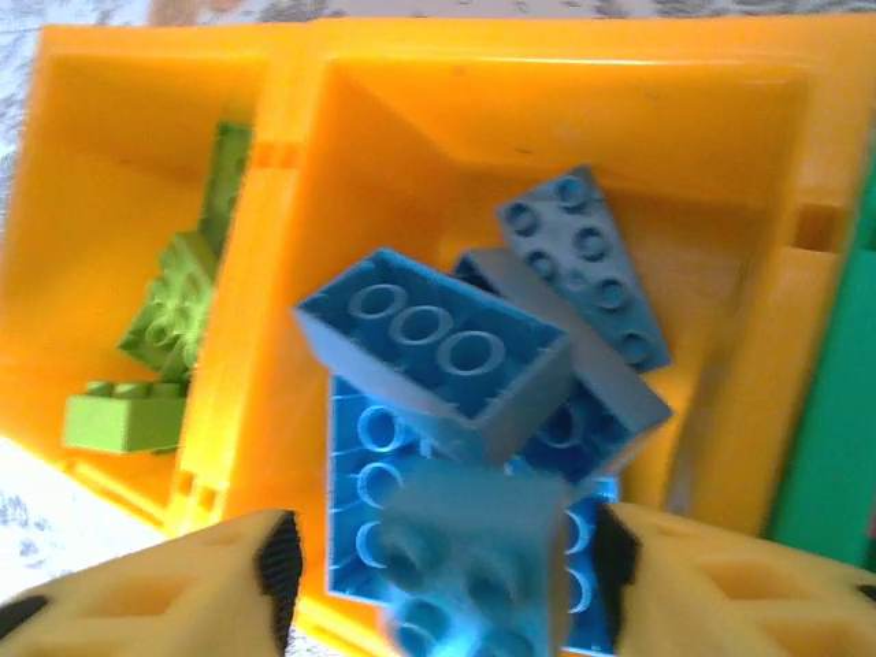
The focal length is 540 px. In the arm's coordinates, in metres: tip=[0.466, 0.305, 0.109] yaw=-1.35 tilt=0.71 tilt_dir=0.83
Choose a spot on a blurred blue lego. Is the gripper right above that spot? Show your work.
Blurred blue lego: pixel (474, 542)
Spot straight below the gripper: (448, 531)
Offset right in the picture ≈ 0.005 m
Offset up in the picture ≈ -0.001 m
Picture right, in the arm's axes = (cos(yaw), sin(yaw)) = (cos(-1.35), sin(-1.35)) = (0.219, -0.976)
Picture up, in the arm's axes = (-sin(yaw), cos(yaw)) = (0.976, 0.219)
Move = offset right * picture right + offset up * picture up = 0.005 * (0.219, -0.976) + (-0.001) * (0.976, 0.219) = (0.000, -0.005) m
New position = tip + move = (0.466, 0.305) + (0.000, -0.005) = (0.466, 0.300) m
Length of the move = sqrt(0.000^2 + (-0.005)^2) = 0.005 m
Lined up (within 0.02 m)? 0.005 < 0.02, so yes
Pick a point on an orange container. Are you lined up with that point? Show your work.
Orange container: pixel (546, 54)
Spot straight below the gripper: (448, 531)
Offset right in the picture ≈ 0.018 m
Offset up in the picture ≈ 0.091 m
Picture right, in the arm's axes = (cos(yaw), sin(yaw)) = (cos(-1.35), sin(-1.35)) = (0.219, -0.976)
Picture up, in the arm's axes = (-sin(yaw), cos(yaw)) = (0.976, 0.219)
Move = offset right * picture right + offset up * picture up = 0.018 * (0.219, -0.976) + 0.091 * (0.976, 0.219) = (0.093, 0.002) m
New position = tip + move = (0.466, 0.305) + (0.093, 0.002) = (0.559, 0.307) m
Length of the move = sqrt(0.093^2 + 0.002^2) = 0.093 m
Lined up (within 0.02 m)? 0.093 >= 0.02, so no
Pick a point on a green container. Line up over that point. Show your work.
Green container: pixel (821, 453)
Spot straight below the gripper: (448, 531)
Offset right in the picture ≈ 0.057 m
Offset up in the picture ≈ 0.014 m
Picture right, in the arm's axes = (cos(yaw), sin(yaw)) = (cos(-1.35), sin(-1.35)) = (0.219, -0.976)
Picture up, in the arm's axes = (-sin(yaw), cos(yaw)) = (0.976, 0.219)
Move = offset right * picture right + offset up * picture up = 0.057 * (0.219, -0.976) + 0.014 * (0.976, 0.219) = (0.026, -0.053) m
New position = tip + move = (0.466, 0.305) + (0.026, -0.053) = (0.492, 0.252) m
Length of the move = sqrt(0.026^2 + (-0.053)^2) = 0.059 m
Already lined up (within 0.02 m)? 0.059 >= 0.02, so no
